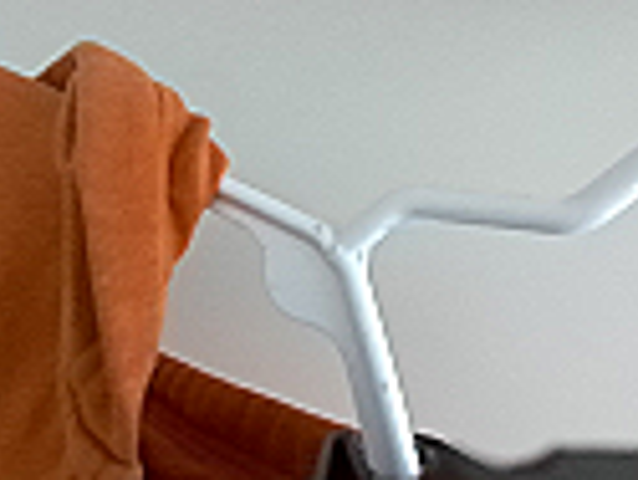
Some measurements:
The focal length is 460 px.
(1) Estimate the distance between the camera and the surface at 298,28. Use centimeters. Roughly is fine. Don't use digits.
Solution: thirty-one centimetres
(2) Q: distance between the surface at 186,38 and the surface at 232,58, in centimeters? Roughly is fine. Don't use digits.
Solution: four centimetres
(3) how far is the surface at 620,120 from the surface at 528,130 in real life
Use centimeters. Roughly is fine. Don't use digits.
Solution: five centimetres
(4) Camera distance of the surface at 528,130, in centimeters? Roughly is fine. Don't use digits.
Solution: twenty-nine centimetres
